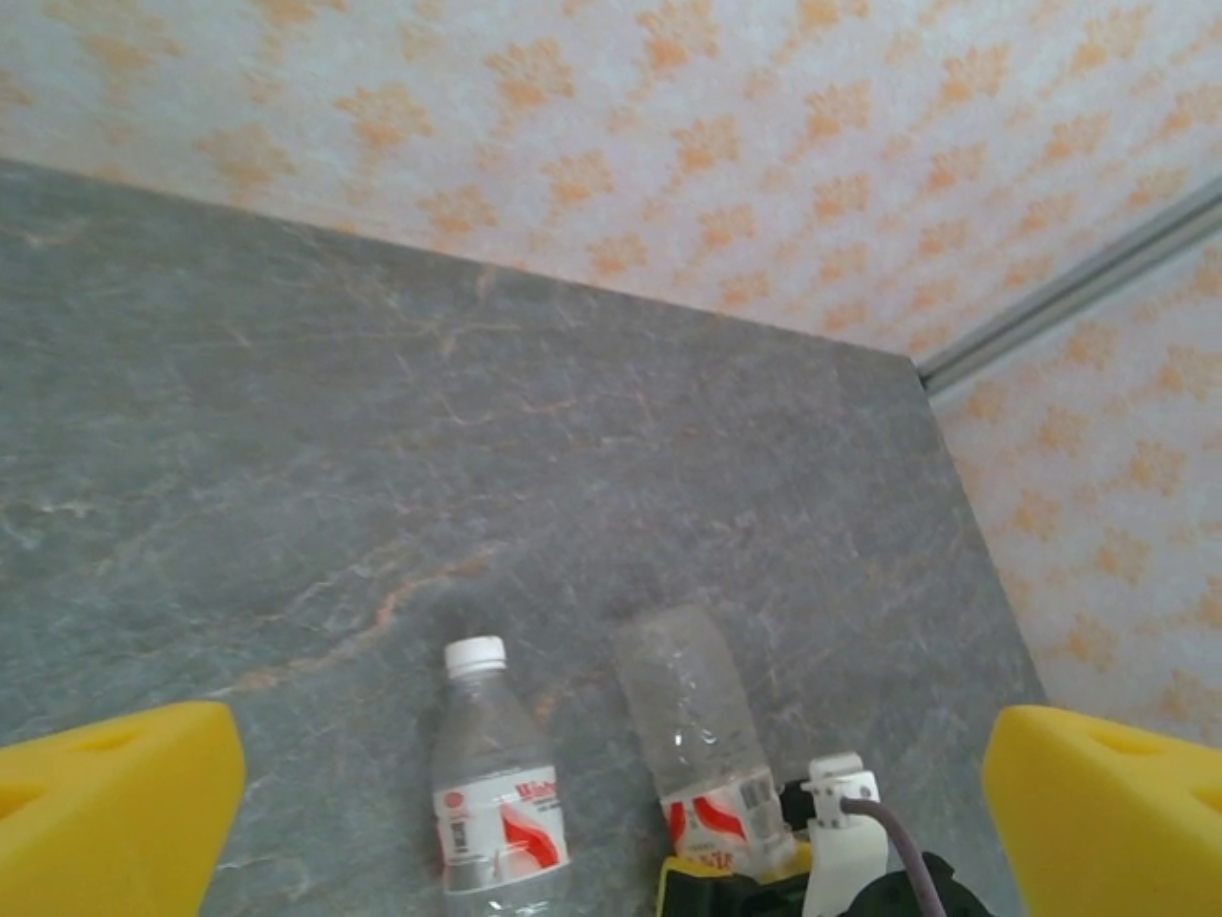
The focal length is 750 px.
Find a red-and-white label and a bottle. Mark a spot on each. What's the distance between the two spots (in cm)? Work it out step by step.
Red-and-white label: at (499, 822), depth ≈ 35.5 cm
Bottle: at (493, 774), depth ≈ 36.5 cm
Difference across the image ≈ 1.9 cm
Depth difference = 36.5 − 35.5 = 1.0 cm
Distance = √(difference across the image² + depth difference²) = √(1.9² + 1.0²) = 2.1 cm
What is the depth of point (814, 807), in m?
0.373
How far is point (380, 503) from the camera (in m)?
0.462
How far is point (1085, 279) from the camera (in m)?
0.769
